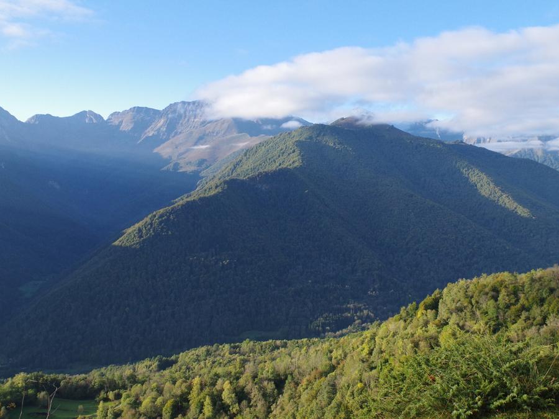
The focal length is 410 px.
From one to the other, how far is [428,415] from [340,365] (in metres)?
30.2

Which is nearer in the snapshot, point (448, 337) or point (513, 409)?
point (513, 409)

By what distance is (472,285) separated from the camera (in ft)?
140

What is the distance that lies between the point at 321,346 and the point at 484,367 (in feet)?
166

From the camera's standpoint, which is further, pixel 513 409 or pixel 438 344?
pixel 438 344

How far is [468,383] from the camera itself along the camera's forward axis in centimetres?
1076

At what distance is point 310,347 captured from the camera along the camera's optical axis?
6626cm

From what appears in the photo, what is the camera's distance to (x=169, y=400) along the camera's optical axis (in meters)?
47.8

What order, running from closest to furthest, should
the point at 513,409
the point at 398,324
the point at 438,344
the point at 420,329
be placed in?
the point at 513,409 < the point at 438,344 < the point at 420,329 < the point at 398,324

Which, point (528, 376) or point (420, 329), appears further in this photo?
point (420, 329)

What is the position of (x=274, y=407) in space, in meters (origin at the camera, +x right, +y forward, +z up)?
(-0.49, 39.88, -19.34)

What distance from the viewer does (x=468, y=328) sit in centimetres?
3288

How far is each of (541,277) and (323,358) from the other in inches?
917

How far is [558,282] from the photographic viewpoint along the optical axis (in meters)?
37.0

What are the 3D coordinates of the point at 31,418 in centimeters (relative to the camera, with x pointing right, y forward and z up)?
(-2925, 4863, -2469)

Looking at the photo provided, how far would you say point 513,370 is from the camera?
10651 mm

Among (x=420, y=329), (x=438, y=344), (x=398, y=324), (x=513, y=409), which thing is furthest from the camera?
(x=398, y=324)

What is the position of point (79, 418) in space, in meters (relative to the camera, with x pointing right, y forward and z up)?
(-23.13, 47.47, -24.13)

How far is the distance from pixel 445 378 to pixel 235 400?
120ft

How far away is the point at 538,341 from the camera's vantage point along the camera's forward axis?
76.7 feet

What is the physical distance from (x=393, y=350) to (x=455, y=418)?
73.3 feet

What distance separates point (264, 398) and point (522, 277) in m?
28.8

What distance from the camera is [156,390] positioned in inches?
2106
